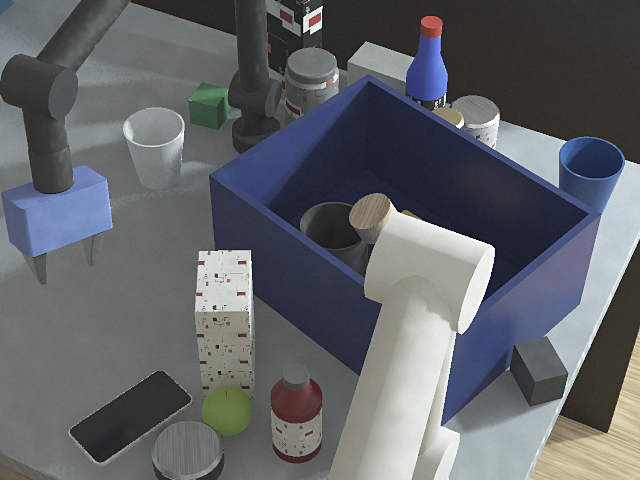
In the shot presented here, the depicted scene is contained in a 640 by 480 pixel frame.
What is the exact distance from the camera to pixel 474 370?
1.458 meters

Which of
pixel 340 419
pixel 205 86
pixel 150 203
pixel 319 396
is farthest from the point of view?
pixel 205 86

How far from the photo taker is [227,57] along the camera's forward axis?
78.69 inches

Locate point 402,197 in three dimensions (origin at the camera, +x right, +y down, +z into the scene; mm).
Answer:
(121, -62, 1760)

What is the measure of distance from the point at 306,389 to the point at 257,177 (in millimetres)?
356

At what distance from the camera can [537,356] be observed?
1491 millimetres

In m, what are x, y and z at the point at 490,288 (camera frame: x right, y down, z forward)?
(0.232, 0.066, 1.635)

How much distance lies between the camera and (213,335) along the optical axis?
1.410 metres

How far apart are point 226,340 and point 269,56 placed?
645 millimetres

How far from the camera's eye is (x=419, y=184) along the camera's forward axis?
172.4 cm

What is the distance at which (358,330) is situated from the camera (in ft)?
4.832

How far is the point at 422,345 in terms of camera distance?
3.511 feet

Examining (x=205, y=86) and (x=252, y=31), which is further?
(x=205, y=86)

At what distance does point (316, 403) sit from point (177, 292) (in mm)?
336

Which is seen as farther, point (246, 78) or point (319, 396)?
point (246, 78)

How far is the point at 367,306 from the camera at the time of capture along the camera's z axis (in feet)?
4.683

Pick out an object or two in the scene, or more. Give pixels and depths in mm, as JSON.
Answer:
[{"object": "bottle", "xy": [296, 415], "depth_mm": 1371}, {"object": "cup", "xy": [157, 159], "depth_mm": 1719}]

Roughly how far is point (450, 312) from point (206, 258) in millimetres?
423
